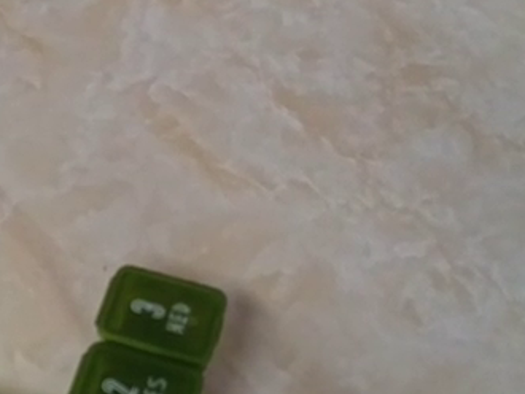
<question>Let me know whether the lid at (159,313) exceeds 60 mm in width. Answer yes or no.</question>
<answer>No</answer>
